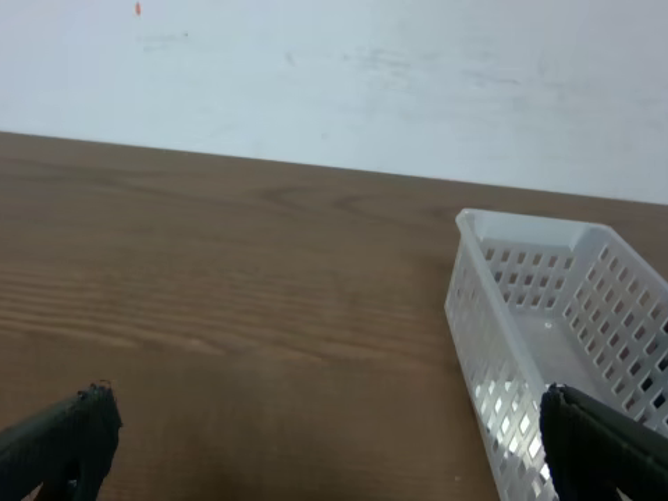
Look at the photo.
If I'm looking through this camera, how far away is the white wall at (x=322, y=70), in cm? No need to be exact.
53 centimetres
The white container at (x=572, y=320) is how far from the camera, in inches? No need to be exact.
15 inches
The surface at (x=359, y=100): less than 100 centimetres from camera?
yes
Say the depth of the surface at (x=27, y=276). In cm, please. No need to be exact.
36 centimetres
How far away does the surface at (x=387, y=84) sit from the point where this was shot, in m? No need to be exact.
0.55 metres
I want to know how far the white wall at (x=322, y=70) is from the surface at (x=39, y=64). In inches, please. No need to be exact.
13 inches
